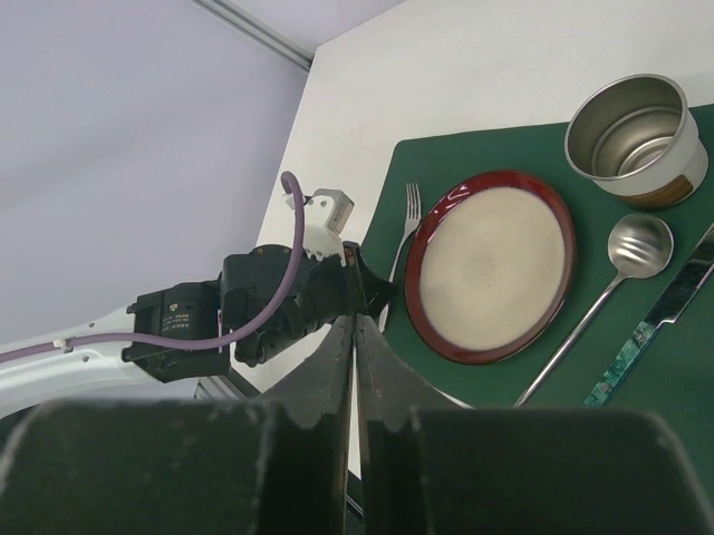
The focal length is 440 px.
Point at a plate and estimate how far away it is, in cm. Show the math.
Location: (529, 303)
Edge pixels: (454, 360), (525, 173)
Apparent size = sqrt((525 - 454)^2 + (360 - 173)^2) = 200 px
Actual size ≈ 19.7 cm
Depth = focal length * actual size / apparent size = 440 * 19.7 / 200 = 43.3 cm
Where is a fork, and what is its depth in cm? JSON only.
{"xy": [413, 217], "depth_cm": 55.8}
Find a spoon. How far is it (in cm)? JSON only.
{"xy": [640, 242], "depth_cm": 32.8}
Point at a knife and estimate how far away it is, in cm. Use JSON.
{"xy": [695, 272], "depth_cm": 31.2}
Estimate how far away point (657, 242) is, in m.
0.320
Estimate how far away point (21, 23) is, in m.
0.711
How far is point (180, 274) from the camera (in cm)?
91.8
